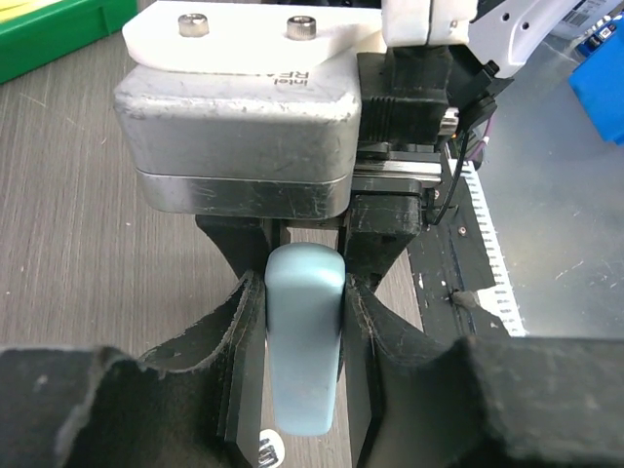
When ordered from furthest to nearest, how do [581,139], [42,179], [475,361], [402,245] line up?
[581,139] → [42,179] → [402,245] → [475,361]

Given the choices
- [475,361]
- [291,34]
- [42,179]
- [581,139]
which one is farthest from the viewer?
[581,139]

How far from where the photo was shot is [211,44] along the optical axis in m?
0.06

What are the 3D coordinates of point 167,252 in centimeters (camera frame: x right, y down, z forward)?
(-13.7, 1.5, 36.0)

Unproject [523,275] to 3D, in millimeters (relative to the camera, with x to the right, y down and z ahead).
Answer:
(256, 48, 463)

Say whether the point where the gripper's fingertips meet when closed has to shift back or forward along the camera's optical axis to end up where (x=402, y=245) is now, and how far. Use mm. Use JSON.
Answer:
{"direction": "back", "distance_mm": 23}

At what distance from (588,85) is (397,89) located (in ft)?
2.38

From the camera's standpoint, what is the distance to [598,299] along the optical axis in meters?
0.48

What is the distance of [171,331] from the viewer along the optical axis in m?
0.34

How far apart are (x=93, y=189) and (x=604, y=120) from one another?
724 millimetres

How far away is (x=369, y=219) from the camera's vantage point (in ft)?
0.39

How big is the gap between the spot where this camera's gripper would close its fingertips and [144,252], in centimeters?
25.6

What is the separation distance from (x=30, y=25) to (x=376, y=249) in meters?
0.40

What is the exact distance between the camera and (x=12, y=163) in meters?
0.35

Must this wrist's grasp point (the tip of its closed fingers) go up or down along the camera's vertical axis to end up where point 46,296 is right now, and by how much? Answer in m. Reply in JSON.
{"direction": "down", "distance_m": 0.033}

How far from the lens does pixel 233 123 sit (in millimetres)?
61

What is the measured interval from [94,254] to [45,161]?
107 millimetres

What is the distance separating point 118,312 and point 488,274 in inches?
15.49

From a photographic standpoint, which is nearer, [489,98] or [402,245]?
[402,245]

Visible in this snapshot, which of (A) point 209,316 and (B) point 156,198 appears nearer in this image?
(B) point 156,198

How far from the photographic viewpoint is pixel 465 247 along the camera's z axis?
0.45 meters

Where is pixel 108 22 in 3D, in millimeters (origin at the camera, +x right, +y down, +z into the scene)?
(-224, -234, 416)

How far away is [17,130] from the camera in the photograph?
0.36m

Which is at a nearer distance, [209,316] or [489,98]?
[209,316]

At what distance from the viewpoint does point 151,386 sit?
3.2cm

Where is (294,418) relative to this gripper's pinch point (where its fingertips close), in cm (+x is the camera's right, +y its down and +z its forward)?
(-0.5, 6.3, 2.0)
